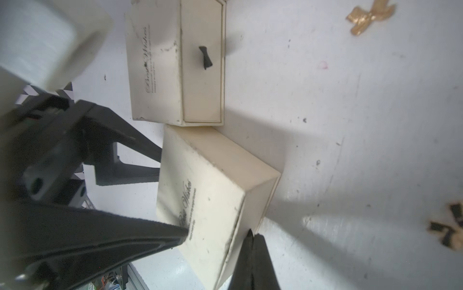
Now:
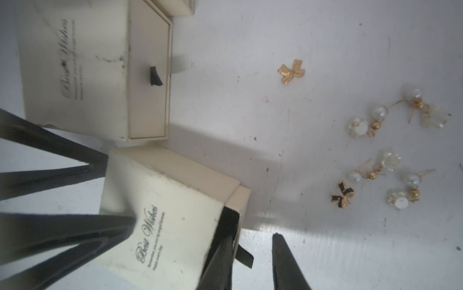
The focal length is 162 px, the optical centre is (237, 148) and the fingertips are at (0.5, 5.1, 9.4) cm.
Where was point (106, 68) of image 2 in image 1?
[166, 57]
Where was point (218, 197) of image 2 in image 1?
[240, 183]
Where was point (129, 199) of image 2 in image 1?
[174, 174]
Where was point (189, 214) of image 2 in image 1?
[214, 195]
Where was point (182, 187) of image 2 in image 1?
[208, 165]
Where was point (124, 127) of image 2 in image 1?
[179, 110]
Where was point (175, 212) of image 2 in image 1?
[203, 190]
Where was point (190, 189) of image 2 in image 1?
[214, 169]
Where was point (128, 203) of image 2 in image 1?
[174, 177]
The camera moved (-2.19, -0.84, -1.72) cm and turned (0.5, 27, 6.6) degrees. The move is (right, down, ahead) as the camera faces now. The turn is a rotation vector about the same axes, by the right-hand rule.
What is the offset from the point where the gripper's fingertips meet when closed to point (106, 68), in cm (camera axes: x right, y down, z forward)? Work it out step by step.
Match in image 1: (166, 57)
Lens distortion: small
With the camera's turn undone = (166, 57) rotated by (-0.5, -27, -6.6) degrees = (22, 35)
Parallax in x = 22 − 106 = -84 px
Pixels from centre = 22 − 237 = -215 px
Depth = (focal length × move right − pixels from centre × move ahead) ÷ parallax = (162 × (-2.19) − (-215) × (-1.72)) ÷ (-84) = (-354.78 − 369.8) ÷ (-84) = -724.58 ÷ (-84) = 8.6 cm
Right of the camera ≈ -7.0 cm
Down from the camera ≈ -4.0 cm
From the fingertips = (right, down, depth) − fingertips = (-7.0, -4.0, 8.6) − (0.5, 5.1, 9.4) = (-7.5, -9.1, -0.8) cm
Would closing now pinch that exact spot? no
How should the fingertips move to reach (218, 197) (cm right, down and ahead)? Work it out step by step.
Match in image 1: (240, 183)
Lens distortion: small
With the camera's turn undone = (240, 183) rotated by (-0.5, -27, -6.6) degrees = (163, 192)
Parallax in x = 163 − 218 = -55 px
Pixels from centre = 163 − 237 = -74 px
Depth = (focal length × move right − pixels from centre × move ahead) ÷ parallax = (162 × (-2.19) − (-74) × (-1.72)) ÷ (-55) = (-354.78 − 127.28) ÷ (-55) = -482.06 ÷ (-55) = 8.8 cm
Right of the camera ≈ -1.0 cm
Down from the camera ≈ 2.5 cm
From the fingertips = (right, down, depth) − fingertips = (-1.0, 2.5, 8.8) − (0.5, 5.1, 9.4) = (-1.5, -2.6, -0.6) cm
Would closing now pinch that exact spot? no
